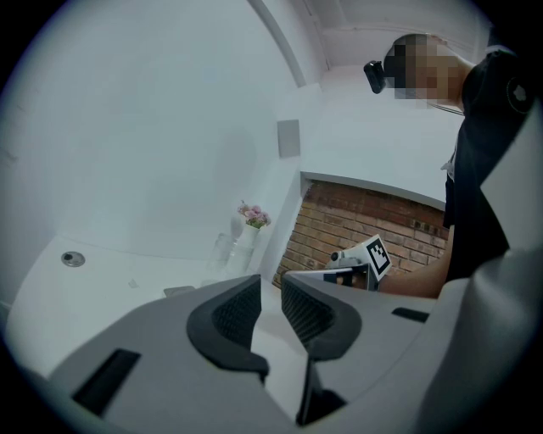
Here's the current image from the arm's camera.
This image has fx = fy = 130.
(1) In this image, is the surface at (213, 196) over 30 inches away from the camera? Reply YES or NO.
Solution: NO.
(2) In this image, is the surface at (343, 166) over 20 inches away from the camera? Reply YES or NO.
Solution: YES.
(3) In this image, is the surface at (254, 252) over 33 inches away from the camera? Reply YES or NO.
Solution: NO.
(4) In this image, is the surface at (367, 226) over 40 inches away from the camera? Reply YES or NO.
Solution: NO.
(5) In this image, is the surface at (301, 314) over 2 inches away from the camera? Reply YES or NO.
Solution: YES.
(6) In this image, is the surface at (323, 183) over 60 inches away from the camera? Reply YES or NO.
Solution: NO.
